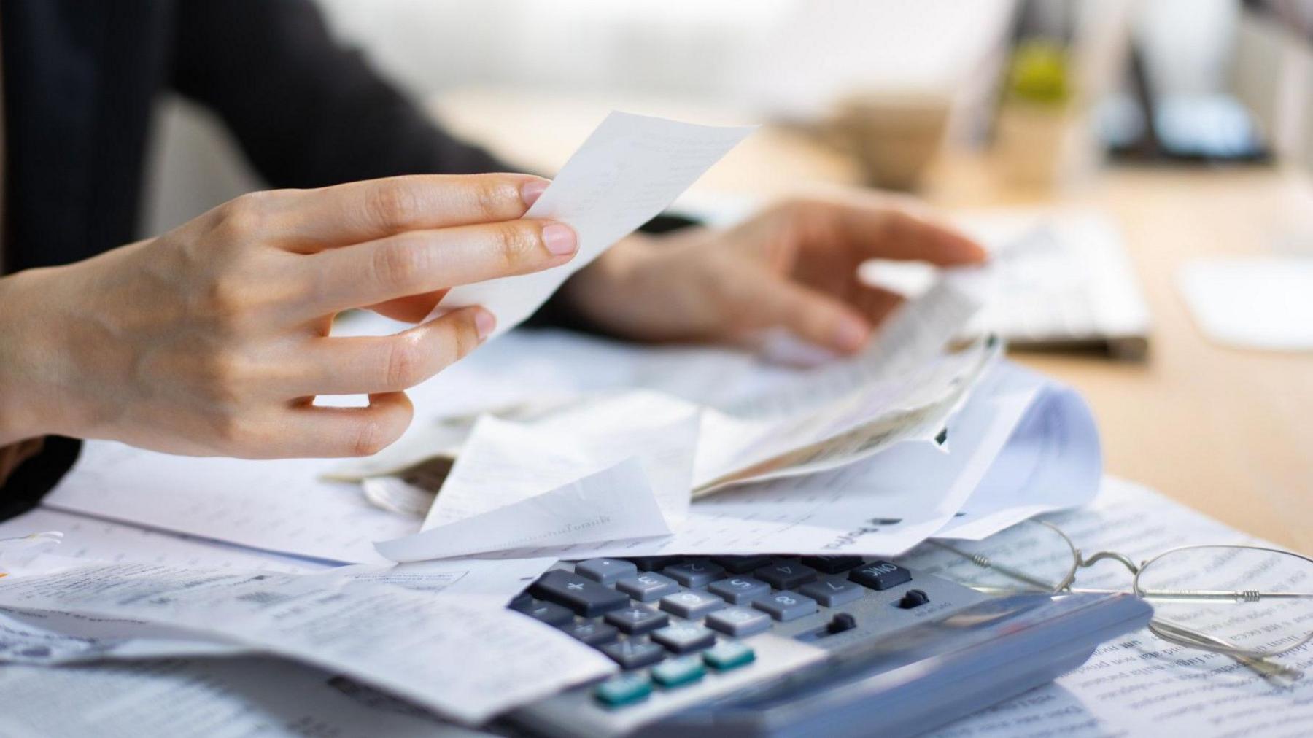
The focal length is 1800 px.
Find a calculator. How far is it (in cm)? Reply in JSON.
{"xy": [797, 645], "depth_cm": 47.1}
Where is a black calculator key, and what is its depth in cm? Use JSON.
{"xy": [578, 593], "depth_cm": 49.0}
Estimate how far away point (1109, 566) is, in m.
0.561
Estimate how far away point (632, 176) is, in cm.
53.5
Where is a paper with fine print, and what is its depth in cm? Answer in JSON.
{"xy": [603, 201], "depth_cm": 54.4}
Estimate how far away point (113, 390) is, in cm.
54.9
